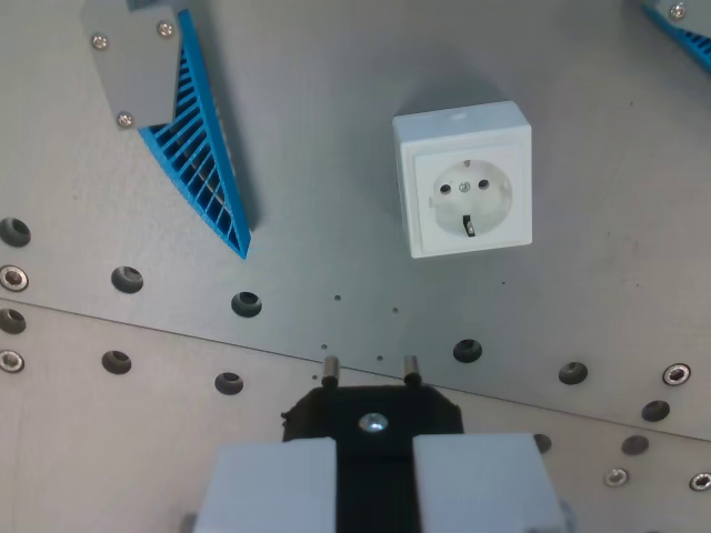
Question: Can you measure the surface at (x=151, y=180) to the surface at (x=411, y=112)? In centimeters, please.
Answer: About 14.6 cm.

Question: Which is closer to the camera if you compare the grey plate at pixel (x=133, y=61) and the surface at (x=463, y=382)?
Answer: The grey plate at pixel (x=133, y=61) is closer to the camera.

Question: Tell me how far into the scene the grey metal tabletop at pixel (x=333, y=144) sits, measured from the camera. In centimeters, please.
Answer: Looks like 36.1 cm.

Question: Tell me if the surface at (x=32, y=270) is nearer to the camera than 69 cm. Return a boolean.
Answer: true

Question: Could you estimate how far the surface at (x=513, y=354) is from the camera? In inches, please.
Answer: Approximately 16.7 in.

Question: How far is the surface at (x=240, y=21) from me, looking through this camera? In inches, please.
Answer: Roughly 13.1 in from the viewpoint.

